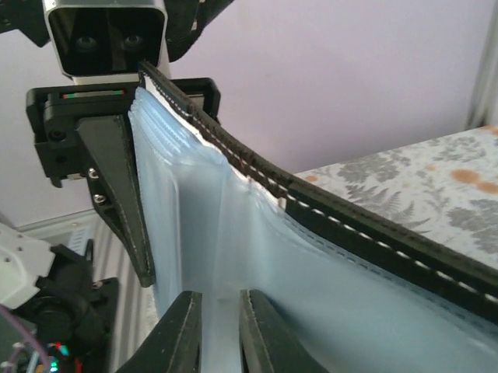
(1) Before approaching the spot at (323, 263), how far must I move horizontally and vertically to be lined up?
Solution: right 2.0cm, up 2.8cm
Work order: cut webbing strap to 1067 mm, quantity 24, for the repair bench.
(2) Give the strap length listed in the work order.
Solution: The strap length is listed as 1067 mm.
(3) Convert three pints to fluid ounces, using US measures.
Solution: 48 US fluid ounces
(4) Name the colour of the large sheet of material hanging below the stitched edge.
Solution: It is pale blue.
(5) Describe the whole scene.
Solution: A black robot gripper on the left grips the edge of a pale blue item with a dark, stitched border, while two dark fingertips reach in from the bottom. Behind it are a plain pale wall and a light surface patterned with grey and orange flowers. More robot parts and a cable are visible at the lower left.
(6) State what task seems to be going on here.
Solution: A robot seems to be holding or opening up a soft item by its edge.
